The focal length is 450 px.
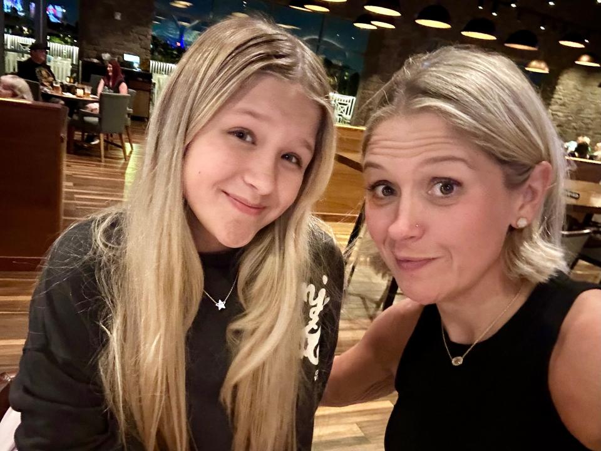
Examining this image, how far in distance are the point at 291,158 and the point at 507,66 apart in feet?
1.61

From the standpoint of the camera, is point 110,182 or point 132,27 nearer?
point 110,182

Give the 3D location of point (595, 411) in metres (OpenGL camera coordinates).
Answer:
(0.54, -0.34, -0.82)

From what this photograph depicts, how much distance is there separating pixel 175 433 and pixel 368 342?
0.56 meters

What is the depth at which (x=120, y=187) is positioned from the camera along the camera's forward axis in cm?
511

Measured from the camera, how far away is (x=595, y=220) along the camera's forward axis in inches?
232

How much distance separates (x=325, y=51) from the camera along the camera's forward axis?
1051 centimetres

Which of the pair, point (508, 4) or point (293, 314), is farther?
point (508, 4)

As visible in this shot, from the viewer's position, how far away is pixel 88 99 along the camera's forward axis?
6277 millimetres

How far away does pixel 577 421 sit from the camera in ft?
2.76

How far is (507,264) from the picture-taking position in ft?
3.27

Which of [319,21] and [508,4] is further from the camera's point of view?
[319,21]

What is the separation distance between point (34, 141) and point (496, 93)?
3095 mm

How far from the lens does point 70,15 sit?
9000mm

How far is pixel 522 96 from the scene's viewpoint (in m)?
0.87

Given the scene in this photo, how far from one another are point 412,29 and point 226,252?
10.3 m

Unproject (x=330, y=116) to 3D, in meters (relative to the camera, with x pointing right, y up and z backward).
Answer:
(0.07, 0.27, -1.09)

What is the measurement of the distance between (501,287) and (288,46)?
721 mm

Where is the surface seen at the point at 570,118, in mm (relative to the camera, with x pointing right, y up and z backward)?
(6959, 2756, -11570)

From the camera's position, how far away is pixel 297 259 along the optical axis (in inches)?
46.7

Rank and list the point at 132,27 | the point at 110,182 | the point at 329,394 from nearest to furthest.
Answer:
the point at 329,394, the point at 110,182, the point at 132,27

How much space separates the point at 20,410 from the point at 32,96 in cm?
537

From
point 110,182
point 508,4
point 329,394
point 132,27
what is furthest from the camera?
point 132,27
